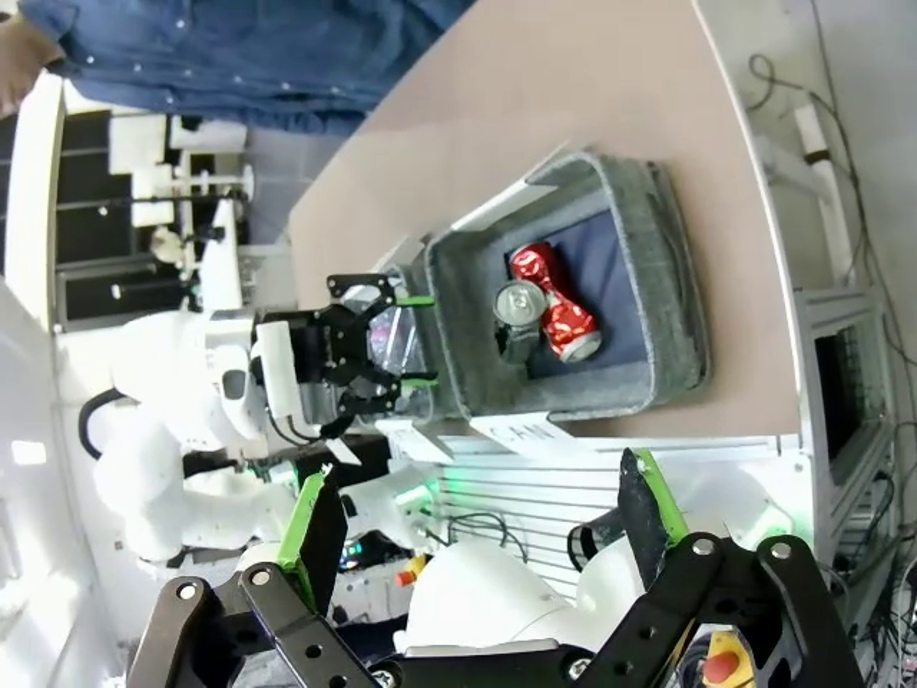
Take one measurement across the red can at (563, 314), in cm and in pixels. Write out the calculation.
Physical span ≈ 13.3 cm
Edge pixels: (526, 246), (586, 357)
Span in pixels = √((586 - 526)² + (357 - 246)²) = 126 px
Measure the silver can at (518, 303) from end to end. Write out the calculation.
Physical span ≈ 5.4 cm
Edge pixels: (495, 303), (546, 303)
Span in pixels = 546 - 495 = 51 px
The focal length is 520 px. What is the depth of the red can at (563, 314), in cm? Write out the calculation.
Distance from the camera = focal length × physical span / span in pixels = 520 × 13.3 / 126 = 54.9 cm
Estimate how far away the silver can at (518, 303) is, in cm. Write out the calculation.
Distance from the camera = focal length × physical span / span in pixels = 520 × 5.4 / 51 = 55.1 cm
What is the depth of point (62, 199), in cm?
400.9
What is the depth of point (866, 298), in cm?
70.1
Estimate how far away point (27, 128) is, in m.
3.63
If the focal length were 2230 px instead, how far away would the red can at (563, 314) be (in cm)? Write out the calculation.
Distance from the camera = focal length × physical span / span in pixels = 2230 × 13.3 / 126 = 235.4 cm
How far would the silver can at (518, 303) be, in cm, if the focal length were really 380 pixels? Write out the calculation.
Distance from the camera = focal length × physical span / span in pixels = 380 × 5.4 / 51 = 40.2 cm
